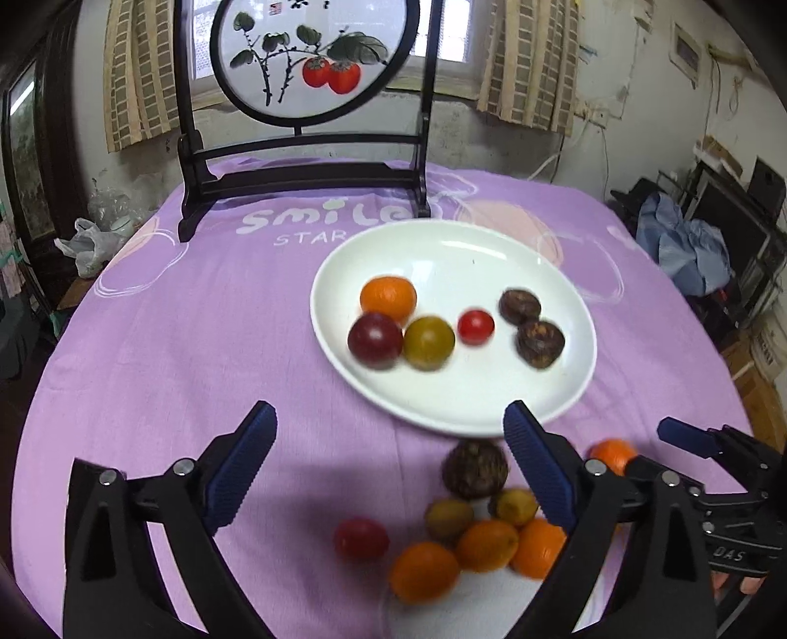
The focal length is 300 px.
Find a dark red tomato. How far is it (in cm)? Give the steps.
Position in the image: (376, 339)
Edges: (352, 326), (401, 355)
Size in pixels = √((401 − 352)² + (355 − 326)²) = 57 px
Physical size ≈ 3.9 cm
Depth = focal length × physical size / size in pixels = 300 × 3.9 / 57 = 20.5 cm
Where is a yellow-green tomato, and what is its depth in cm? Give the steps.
Position in the image: (429, 342)
Edges: (429, 315), (429, 371)
Size in pixels = 371 − 315 = 56 px
Physical size ≈ 4.0 cm
Depth = focal length × physical size / size in pixels = 300 × 4.0 / 56 = 21.4 cm
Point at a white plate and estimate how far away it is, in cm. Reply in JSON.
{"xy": [457, 393], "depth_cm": 21.3}
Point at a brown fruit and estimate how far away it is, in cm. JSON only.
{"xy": [474, 467], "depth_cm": 16.3}
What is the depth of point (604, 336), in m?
0.265
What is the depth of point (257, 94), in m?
0.296
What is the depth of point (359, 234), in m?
0.300
